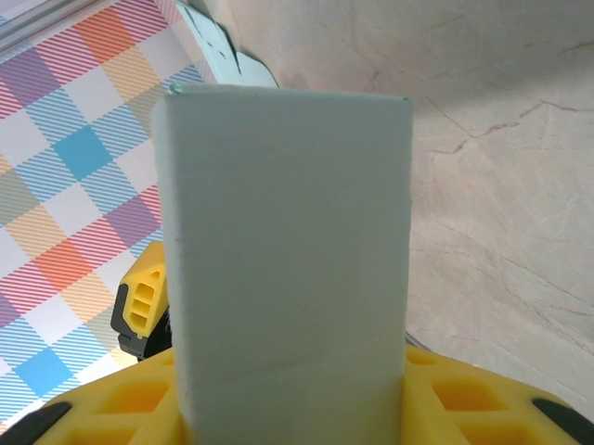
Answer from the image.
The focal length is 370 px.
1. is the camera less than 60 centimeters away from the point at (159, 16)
no
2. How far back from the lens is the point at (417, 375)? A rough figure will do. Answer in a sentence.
The photo places the point at (417, 375) at a depth of 7 centimeters.
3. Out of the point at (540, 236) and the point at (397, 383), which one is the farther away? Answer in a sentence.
Depth comparison of the point at (540, 236) and the point at (397, 383): the farther is the point at (540, 236).
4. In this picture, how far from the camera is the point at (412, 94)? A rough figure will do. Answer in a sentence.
The point at (412, 94) is at a depth of 16 centimeters.
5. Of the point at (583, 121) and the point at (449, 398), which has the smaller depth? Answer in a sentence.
Between the point at (583, 121) and the point at (449, 398), the one that comes first in depth is the point at (449, 398).
